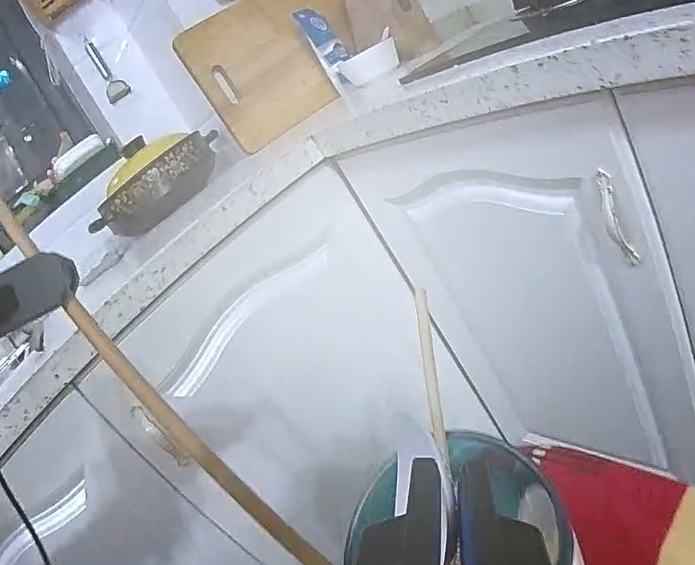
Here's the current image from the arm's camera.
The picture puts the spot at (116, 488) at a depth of 25.5 inches.
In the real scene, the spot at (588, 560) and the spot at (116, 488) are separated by 22.8 inches, point to point.
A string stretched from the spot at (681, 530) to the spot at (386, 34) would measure 35.4 inches.
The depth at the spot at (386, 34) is 36.6 inches.
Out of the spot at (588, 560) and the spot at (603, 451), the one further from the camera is the spot at (603, 451).
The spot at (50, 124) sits 44.2 inches from the camera.
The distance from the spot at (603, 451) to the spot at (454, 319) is 13.0 inches.
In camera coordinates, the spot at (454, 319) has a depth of 33.7 inches.
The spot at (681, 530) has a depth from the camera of 11.2 inches.
